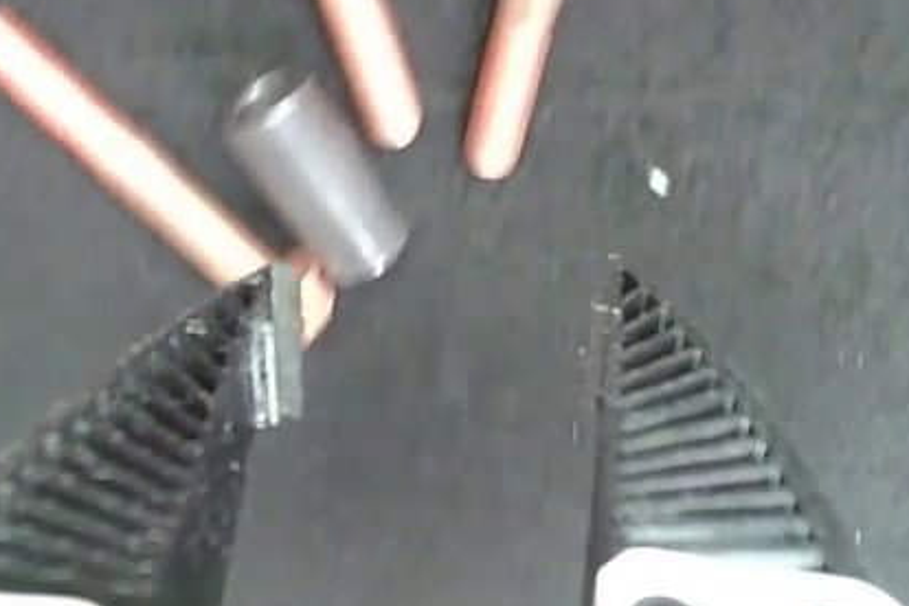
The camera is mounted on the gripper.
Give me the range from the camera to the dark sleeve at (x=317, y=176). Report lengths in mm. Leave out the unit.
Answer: 150
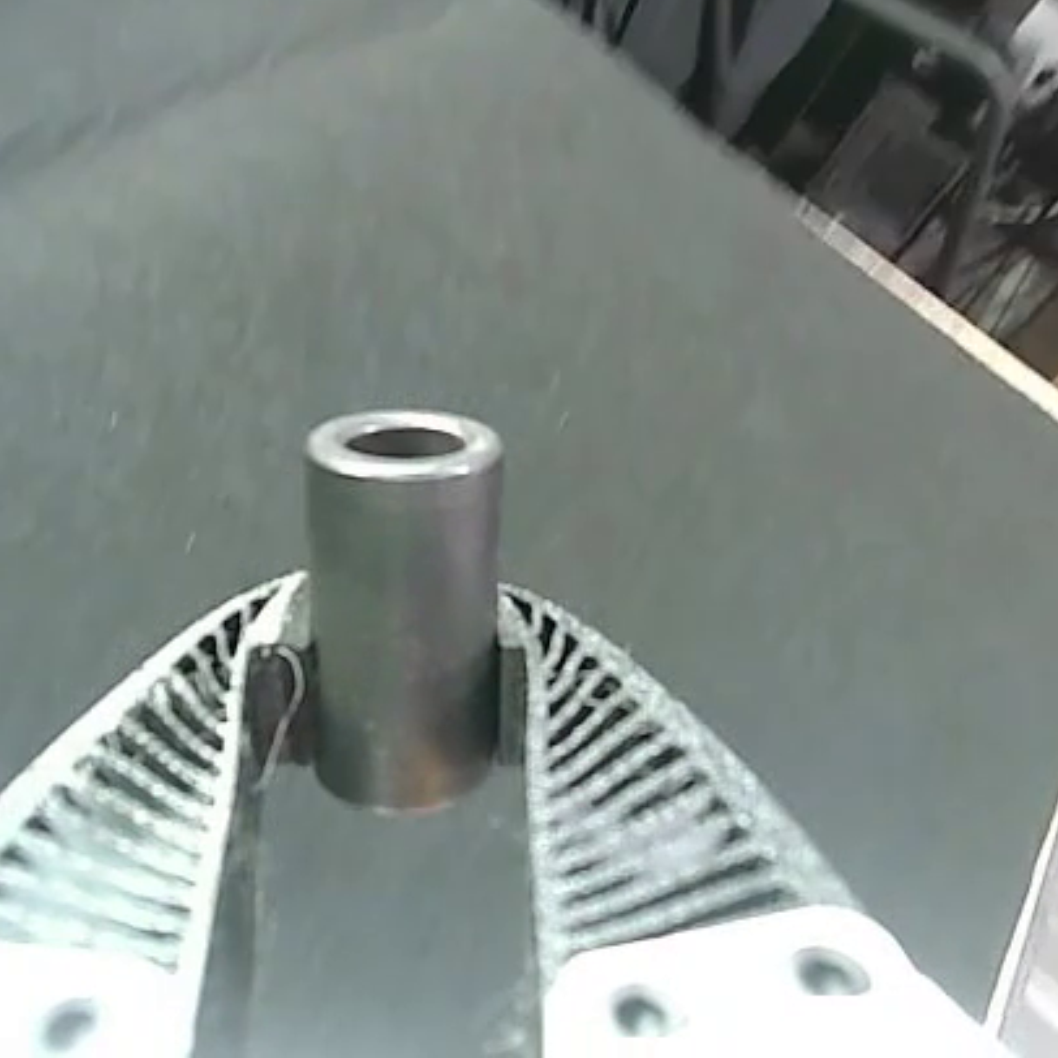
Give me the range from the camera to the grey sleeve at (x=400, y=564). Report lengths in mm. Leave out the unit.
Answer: 116
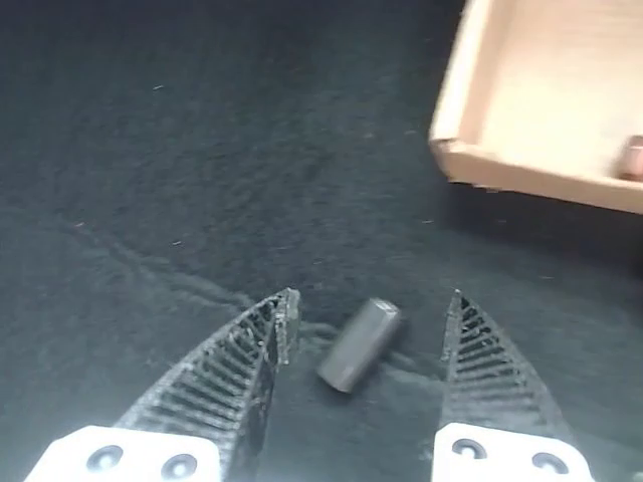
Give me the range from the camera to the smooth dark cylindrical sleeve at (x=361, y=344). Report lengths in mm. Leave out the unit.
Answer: 178
